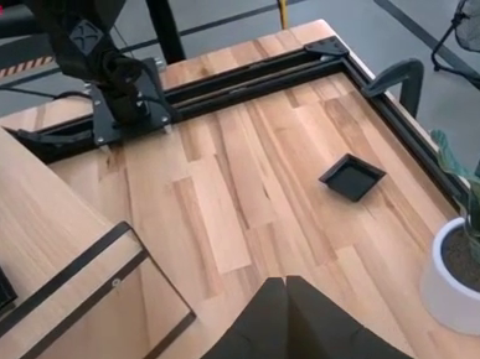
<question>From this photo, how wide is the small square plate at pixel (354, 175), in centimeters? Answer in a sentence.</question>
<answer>The true width of the small square plate at pixel (354, 175) is 5.6 centimeters.</answer>
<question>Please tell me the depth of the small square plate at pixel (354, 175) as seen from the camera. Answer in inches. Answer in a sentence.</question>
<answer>Looking through the camera, the small square plate at pixel (354, 175) is about 20.9 inches away.</answer>
